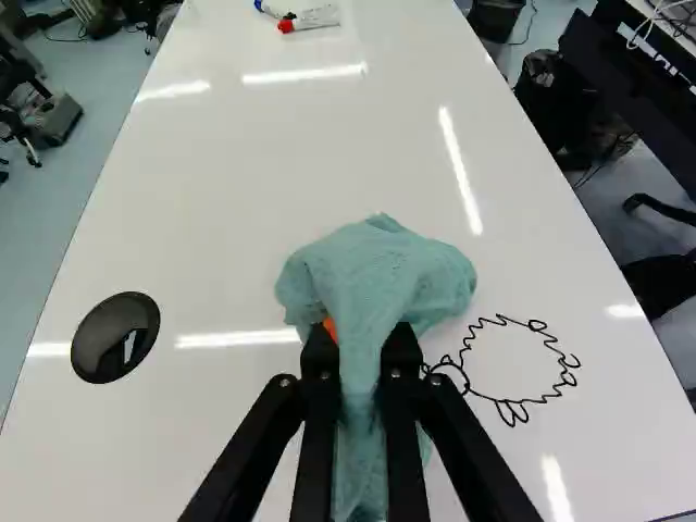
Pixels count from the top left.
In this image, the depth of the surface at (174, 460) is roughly 200 millimetres.
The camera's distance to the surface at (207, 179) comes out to 324 millimetres.
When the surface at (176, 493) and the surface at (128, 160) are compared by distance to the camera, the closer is the surface at (176, 493).
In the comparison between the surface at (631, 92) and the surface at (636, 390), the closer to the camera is the surface at (636, 390).
